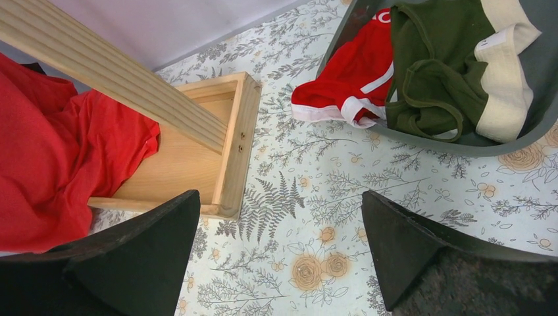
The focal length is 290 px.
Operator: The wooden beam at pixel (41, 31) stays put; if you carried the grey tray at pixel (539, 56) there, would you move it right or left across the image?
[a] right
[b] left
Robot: b
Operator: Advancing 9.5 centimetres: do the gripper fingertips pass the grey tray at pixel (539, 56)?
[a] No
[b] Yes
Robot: a
